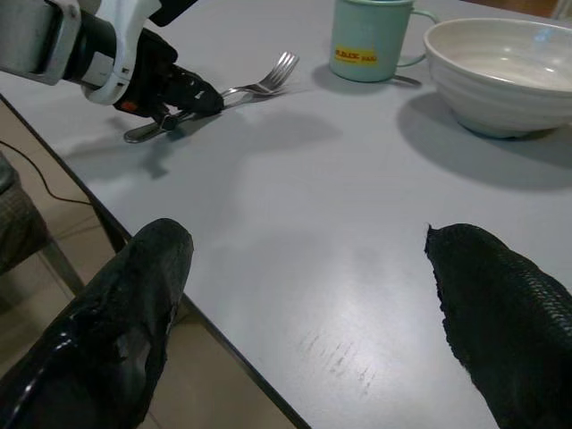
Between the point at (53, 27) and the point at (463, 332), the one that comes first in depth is the point at (463, 332).
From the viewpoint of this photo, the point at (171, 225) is 9.3 centimeters away.
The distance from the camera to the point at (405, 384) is 17.4 centimeters.
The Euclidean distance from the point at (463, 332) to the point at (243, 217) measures 18.7 centimeters.
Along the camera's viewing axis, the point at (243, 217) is 25.4 centimeters out.
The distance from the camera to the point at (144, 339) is 6.8 centimeters.
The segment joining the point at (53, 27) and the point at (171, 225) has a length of 19.1 centimeters.
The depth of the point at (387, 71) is 39.0 centimeters.
